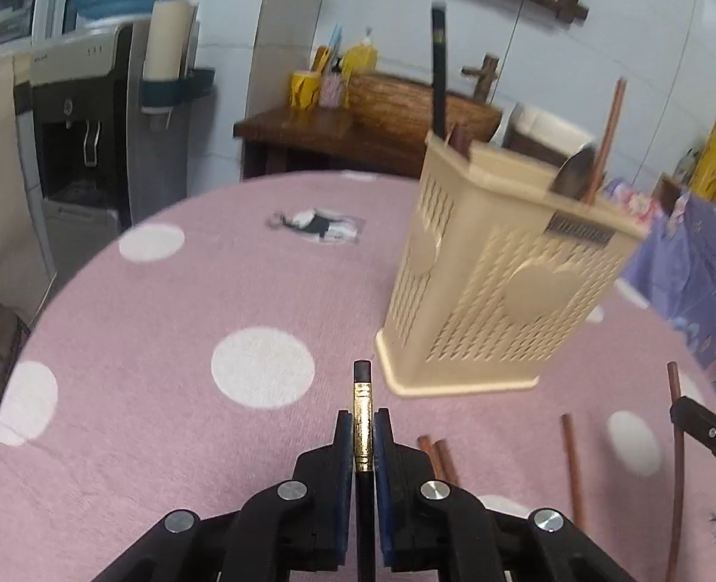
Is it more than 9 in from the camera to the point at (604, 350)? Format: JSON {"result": true}
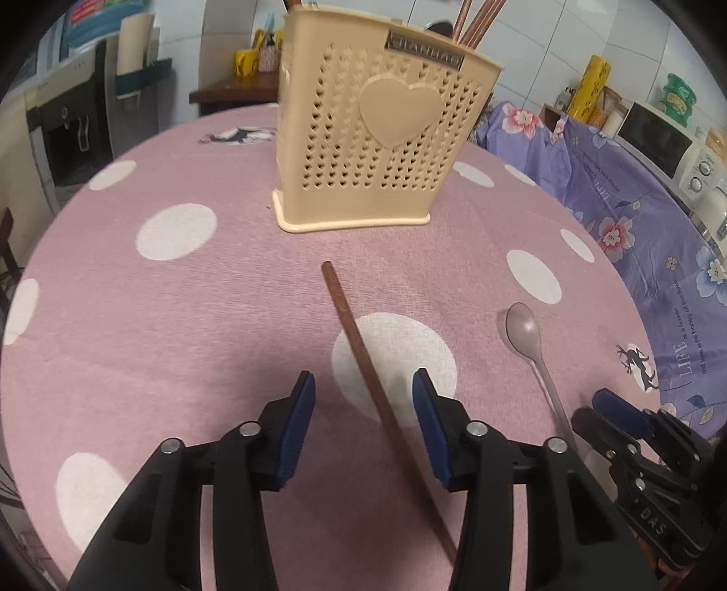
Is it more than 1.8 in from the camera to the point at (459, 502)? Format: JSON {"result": true}
